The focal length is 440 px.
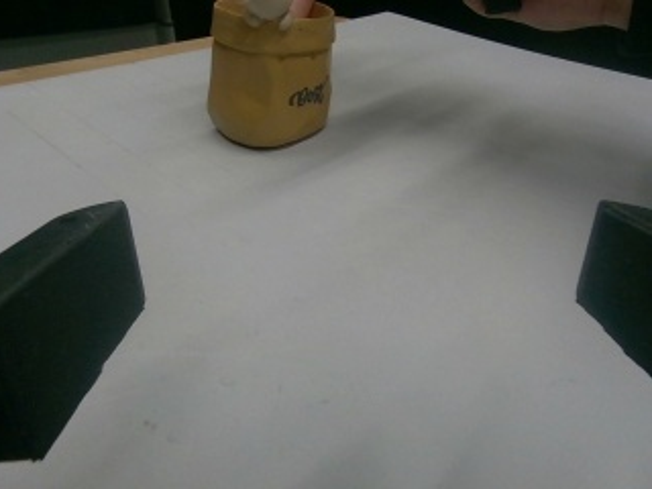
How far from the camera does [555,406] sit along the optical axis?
0.509 feet

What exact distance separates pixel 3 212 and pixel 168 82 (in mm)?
199

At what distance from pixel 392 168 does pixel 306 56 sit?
8.6 cm

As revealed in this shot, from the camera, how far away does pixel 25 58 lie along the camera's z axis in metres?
1.421

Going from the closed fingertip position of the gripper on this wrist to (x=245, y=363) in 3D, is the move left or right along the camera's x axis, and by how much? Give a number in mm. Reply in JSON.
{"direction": "left", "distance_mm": 37}

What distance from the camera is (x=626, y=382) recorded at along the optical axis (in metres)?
0.165

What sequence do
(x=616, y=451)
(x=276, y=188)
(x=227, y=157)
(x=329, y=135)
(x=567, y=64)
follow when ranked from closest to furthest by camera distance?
(x=616, y=451) → (x=276, y=188) → (x=227, y=157) → (x=329, y=135) → (x=567, y=64)

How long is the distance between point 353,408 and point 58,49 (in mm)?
1749

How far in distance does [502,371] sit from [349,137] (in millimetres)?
203

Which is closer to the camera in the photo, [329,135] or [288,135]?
[288,135]

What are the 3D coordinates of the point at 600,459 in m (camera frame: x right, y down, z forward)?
(0.089, 0.070, 0.140)

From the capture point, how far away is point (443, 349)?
172 millimetres

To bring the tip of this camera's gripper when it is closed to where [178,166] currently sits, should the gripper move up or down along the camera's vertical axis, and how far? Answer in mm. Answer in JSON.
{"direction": "up", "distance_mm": 43}

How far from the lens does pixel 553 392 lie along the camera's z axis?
16.0cm

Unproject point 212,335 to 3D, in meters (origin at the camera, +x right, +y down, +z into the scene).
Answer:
(-0.043, 0.035, 0.171)

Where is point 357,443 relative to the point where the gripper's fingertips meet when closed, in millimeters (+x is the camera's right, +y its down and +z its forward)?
(2, 68, 33)

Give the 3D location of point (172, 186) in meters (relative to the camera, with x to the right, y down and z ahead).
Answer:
(-0.087, -0.033, 0.252)

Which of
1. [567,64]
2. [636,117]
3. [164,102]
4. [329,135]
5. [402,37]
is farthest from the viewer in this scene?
[402,37]

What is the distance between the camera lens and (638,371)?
169 mm

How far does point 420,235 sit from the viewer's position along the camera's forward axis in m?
0.231

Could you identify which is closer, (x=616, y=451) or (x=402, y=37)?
(x=616, y=451)

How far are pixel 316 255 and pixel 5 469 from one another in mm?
136

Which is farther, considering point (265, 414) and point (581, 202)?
point (581, 202)

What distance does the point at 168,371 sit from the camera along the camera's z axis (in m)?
0.157

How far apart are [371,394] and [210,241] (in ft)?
0.355

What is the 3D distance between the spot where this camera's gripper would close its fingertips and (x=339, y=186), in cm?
16.0

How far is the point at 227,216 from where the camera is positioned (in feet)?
0.761
